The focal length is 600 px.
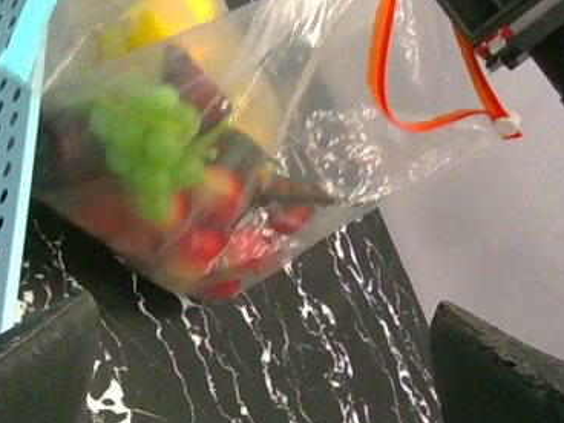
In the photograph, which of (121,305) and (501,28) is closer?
(501,28)

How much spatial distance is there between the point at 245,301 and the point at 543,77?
462 mm

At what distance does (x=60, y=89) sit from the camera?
1.085ft

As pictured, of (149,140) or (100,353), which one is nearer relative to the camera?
(149,140)

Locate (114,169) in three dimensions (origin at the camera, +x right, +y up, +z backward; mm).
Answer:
(-95, 24, -340)

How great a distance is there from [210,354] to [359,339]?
0.748ft

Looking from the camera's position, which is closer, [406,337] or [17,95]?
[17,95]

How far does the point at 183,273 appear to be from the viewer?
0.388 metres

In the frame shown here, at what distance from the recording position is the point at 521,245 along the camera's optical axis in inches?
29.67

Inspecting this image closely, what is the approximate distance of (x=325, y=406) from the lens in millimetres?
544

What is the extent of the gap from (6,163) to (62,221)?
10.4 cm

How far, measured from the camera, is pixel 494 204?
763 millimetres

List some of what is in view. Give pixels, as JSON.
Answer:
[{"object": "bag", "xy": [293, 94]}]

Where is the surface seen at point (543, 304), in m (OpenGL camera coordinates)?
(0.326, -0.116, -0.751)

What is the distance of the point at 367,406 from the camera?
59.9 centimetres

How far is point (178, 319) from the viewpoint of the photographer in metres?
0.437

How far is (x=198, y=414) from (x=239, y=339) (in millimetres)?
79

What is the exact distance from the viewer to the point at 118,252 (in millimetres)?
391
